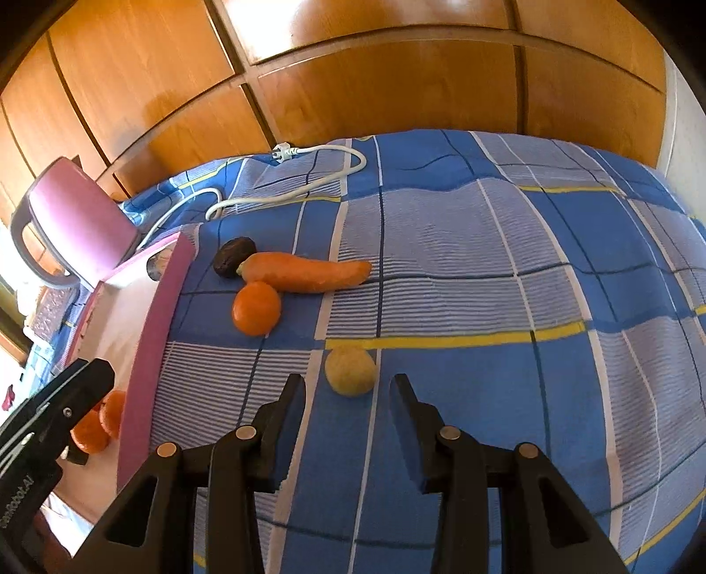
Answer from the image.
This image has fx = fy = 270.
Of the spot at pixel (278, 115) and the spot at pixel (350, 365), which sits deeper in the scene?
spot at pixel (278, 115)
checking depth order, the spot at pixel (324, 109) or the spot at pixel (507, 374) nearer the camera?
spot at pixel (507, 374)
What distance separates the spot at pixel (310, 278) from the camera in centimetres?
17.9
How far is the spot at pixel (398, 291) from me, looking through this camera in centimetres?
17.3
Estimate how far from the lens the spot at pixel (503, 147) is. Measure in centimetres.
24.9
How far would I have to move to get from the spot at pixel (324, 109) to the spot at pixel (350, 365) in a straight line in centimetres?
36.3
